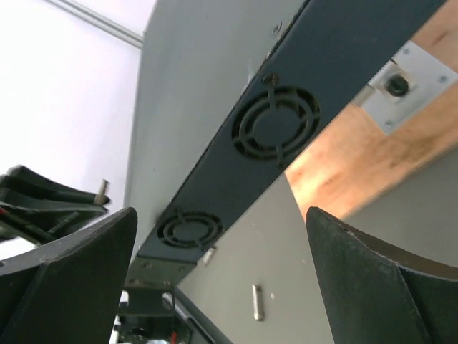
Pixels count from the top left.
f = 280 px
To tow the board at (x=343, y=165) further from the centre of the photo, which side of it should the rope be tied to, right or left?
right
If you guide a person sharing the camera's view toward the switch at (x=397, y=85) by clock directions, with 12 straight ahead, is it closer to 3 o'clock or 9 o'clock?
3 o'clock
